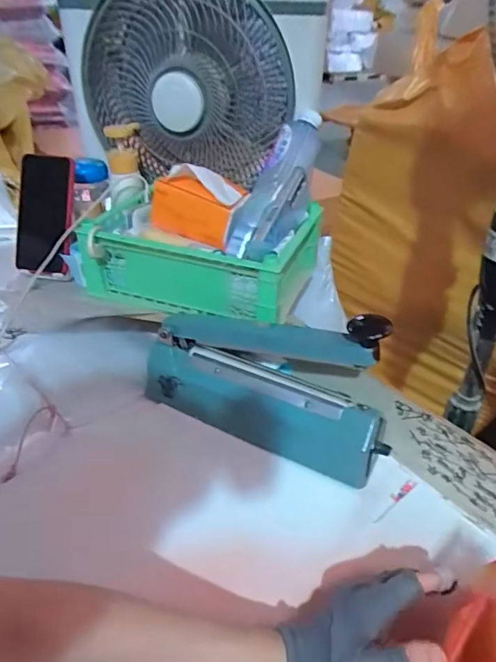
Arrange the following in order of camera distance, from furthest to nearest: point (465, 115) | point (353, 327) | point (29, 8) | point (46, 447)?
point (29, 8), point (465, 115), point (46, 447), point (353, 327)

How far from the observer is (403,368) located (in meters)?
1.049

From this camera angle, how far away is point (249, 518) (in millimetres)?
506

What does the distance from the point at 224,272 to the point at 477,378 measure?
0.362 metres

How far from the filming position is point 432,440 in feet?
1.729

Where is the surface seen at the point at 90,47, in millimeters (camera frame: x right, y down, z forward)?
(-227, -408, 679)

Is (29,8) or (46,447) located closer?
(46,447)

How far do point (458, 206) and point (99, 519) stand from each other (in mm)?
759

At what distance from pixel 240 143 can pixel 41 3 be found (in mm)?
1842

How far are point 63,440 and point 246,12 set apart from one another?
25.38 inches

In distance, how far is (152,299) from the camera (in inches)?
25.23

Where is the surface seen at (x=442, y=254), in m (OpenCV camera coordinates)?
(0.356, -0.140, 0.865)

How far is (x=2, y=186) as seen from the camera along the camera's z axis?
142.2 centimetres

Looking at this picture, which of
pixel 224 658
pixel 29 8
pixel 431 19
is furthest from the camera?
pixel 29 8

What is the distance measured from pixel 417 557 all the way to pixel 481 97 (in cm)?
69.4

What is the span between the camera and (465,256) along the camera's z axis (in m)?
0.834

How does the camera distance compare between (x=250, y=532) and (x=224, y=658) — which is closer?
(x=224, y=658)

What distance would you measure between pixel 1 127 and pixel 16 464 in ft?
4.558

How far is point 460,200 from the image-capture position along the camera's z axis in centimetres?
83.9

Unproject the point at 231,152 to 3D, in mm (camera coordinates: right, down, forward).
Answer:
(-25, -272, 720)

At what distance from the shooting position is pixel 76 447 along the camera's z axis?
0.573 m

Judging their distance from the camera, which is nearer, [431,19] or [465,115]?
[465,115]

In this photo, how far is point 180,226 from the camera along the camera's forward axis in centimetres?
67.9
